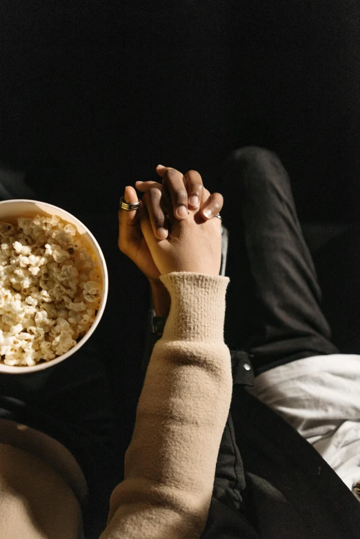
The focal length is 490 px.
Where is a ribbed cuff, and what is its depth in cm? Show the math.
Location: (195, 306)
Endpoints: (195, 273), (195, 340)
Size in pixels = 340 - 273 = 67 px
Physical size: about 7.5 cm
Depth = focal length * physical size / size in pixels = 490 * 7.5 / 67 = 54.9 cm
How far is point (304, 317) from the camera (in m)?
0.774
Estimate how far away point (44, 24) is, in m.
0.811
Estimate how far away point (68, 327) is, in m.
0.554
